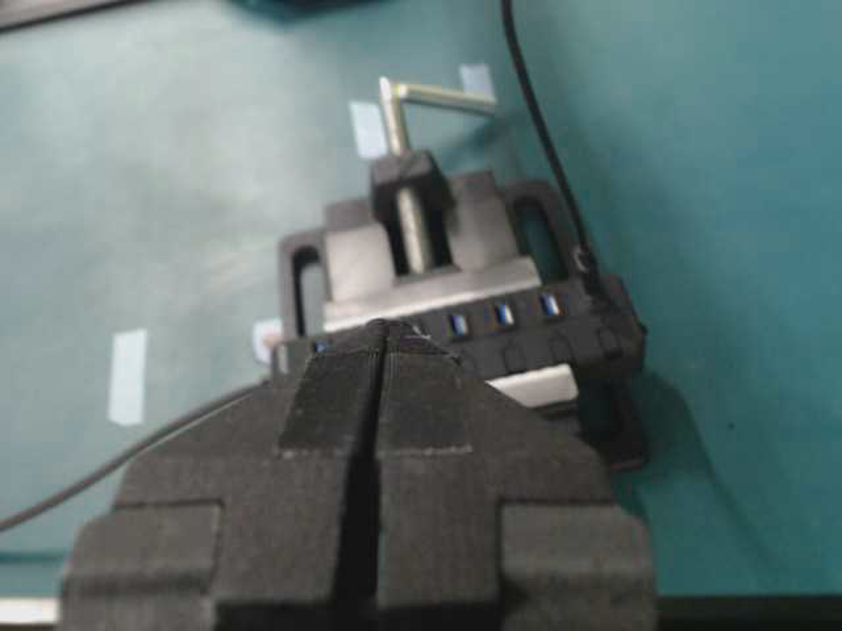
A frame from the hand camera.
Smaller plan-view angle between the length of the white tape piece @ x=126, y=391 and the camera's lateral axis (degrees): 81 deg
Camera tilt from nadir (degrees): 38 deg
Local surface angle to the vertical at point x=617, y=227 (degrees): 90 deg
